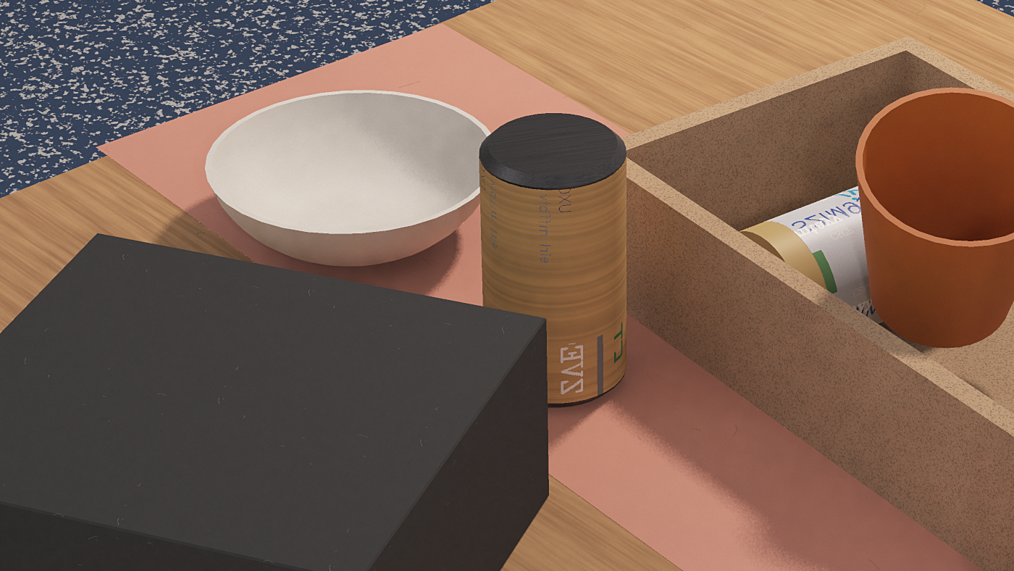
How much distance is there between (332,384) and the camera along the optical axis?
4.315 feet

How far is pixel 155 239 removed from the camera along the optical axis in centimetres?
160.2

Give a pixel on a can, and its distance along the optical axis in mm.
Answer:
[559, 243], 1414 mm

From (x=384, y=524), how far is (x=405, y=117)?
0.448 m

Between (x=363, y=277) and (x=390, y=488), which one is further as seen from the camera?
(x=363, y=277)

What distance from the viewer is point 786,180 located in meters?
1.589

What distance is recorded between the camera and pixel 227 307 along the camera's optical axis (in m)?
1.368

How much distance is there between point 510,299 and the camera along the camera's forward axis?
143.8 centimetres

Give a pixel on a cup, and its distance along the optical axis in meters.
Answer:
(943, 193), 1.457 meters

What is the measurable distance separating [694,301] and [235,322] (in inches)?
9.27

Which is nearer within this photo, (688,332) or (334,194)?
(688,332)

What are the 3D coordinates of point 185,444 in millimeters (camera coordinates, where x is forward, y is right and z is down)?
(1280, -129, 64)

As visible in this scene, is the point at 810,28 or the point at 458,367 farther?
the point at 810,28

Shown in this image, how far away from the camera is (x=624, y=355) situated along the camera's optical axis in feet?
4.836

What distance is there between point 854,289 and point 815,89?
0.480 ft

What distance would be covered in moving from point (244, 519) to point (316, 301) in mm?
162

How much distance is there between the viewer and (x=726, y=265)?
1446mm

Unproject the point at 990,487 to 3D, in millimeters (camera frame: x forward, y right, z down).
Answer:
(1329, 201, 84)

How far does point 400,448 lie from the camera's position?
1.274 m
